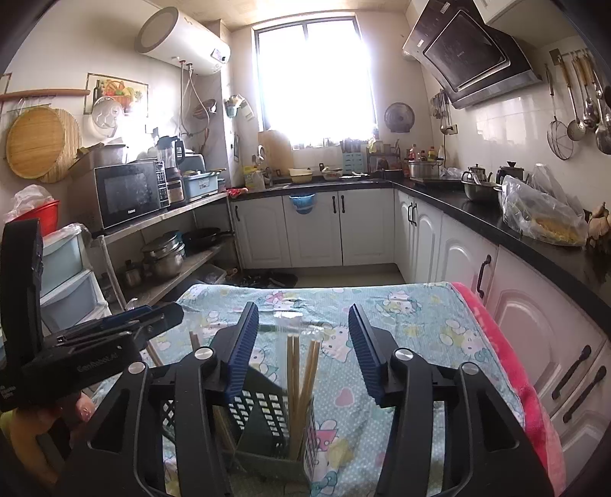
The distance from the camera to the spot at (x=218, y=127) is 1.8 m.
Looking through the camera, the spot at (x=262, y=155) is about 1.9 m away.
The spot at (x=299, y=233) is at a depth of 1.8 m.
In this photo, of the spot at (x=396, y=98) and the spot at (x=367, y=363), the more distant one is the spot at (x=396, y=98).
